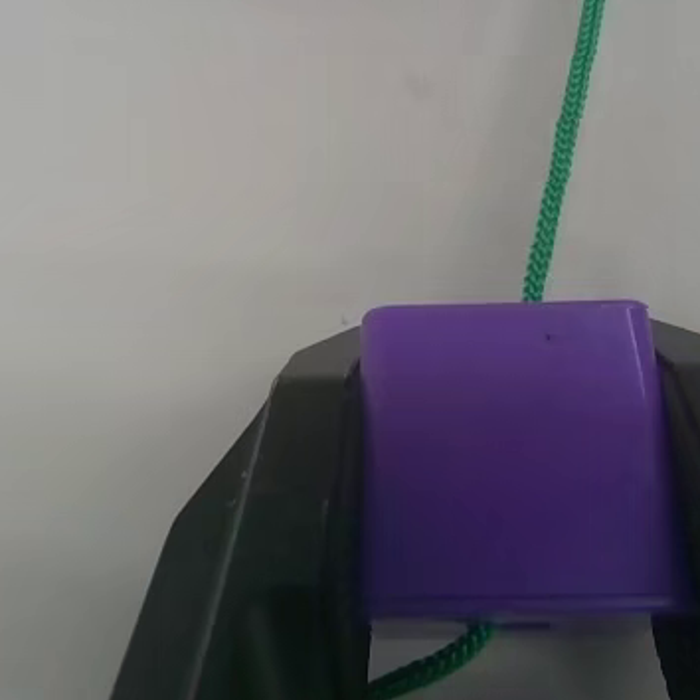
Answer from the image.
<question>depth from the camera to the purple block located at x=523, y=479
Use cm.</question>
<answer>7.2 centimetres</answer>
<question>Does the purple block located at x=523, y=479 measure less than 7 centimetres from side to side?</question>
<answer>yes</answer>
